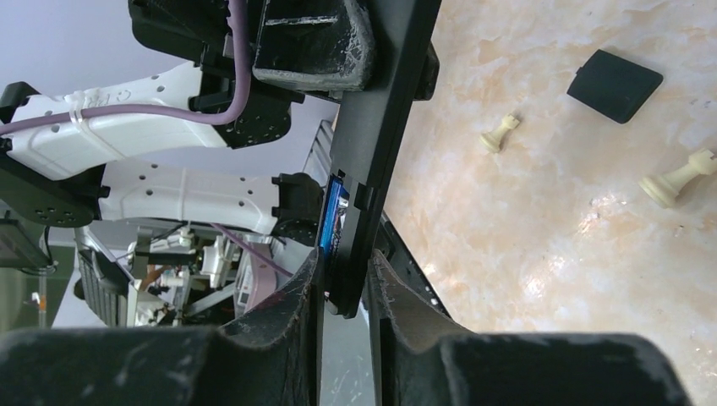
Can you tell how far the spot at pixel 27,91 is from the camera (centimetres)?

32.8 cm.

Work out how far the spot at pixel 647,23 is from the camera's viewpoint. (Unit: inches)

10.2 in.

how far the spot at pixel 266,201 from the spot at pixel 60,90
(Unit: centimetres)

45.3 cm.

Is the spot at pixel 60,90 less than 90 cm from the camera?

Yes.

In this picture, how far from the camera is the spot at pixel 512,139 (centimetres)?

34.9 cm.

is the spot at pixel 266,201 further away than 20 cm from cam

Yes.

